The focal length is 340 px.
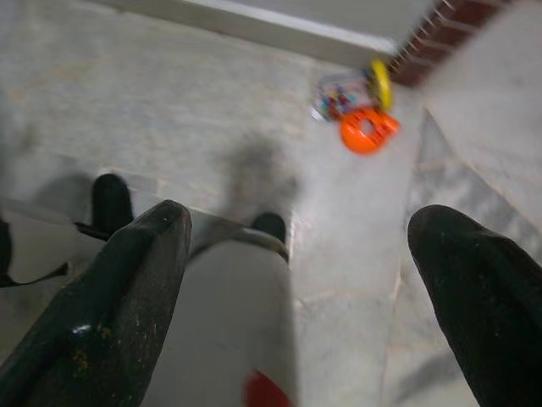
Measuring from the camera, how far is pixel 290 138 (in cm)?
60.7

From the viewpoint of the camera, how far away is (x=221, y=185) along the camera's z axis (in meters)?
0.617

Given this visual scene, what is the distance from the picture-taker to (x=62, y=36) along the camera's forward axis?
0.628 m

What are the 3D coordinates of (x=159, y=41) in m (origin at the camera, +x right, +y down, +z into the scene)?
(-0.197, -0.277, 0.614)

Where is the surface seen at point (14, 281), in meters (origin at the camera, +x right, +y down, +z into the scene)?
(-0.250, 0.083, 0.337)

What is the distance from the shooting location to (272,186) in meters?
0.613

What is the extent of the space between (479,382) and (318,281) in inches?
22.18

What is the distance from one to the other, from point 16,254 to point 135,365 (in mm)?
349

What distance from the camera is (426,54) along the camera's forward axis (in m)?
0.503

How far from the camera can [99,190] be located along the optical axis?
24.07 inches

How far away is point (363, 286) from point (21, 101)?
70.9 cm

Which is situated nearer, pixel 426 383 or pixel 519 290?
pixel 519 290

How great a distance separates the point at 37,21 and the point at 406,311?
33.37 inches

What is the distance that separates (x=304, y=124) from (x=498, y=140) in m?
0.338

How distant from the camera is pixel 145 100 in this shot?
619mm

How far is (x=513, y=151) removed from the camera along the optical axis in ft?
1.953

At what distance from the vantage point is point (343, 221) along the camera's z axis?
0.610m

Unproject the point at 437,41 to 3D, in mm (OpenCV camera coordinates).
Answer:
(224, -208, 460)

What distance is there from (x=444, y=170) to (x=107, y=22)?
65.7 cm

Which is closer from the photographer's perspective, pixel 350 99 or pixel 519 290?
pixel 519 290

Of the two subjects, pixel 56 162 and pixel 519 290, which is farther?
pixel 56 162
